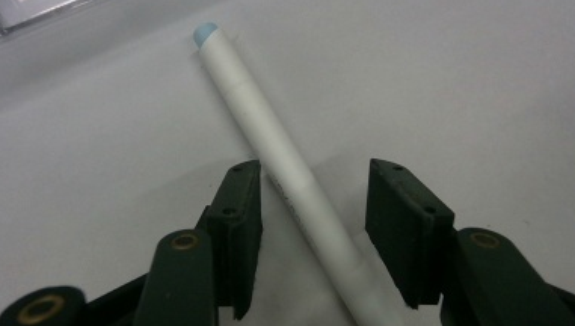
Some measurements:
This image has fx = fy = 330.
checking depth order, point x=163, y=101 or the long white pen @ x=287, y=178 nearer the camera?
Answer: the long white pen @ x=287, y=178
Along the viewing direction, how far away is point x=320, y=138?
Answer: approximately 12.3 cm
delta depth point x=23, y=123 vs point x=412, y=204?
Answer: approximately 4.5 cm
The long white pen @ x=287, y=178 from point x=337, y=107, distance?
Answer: approximately 4.7 cm
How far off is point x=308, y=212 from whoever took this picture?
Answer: approximately 9.1 cm
